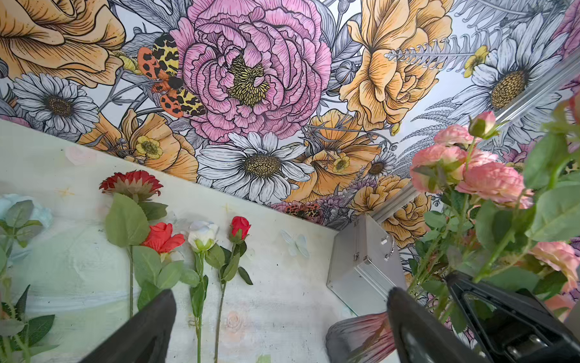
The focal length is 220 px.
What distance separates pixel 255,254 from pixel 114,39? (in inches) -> ~20.2 in
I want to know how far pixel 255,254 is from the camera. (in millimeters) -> ~577 mm
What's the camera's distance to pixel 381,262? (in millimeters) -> ~630 mm
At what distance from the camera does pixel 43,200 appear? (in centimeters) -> ~35.9 cm
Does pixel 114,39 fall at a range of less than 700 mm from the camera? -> yes
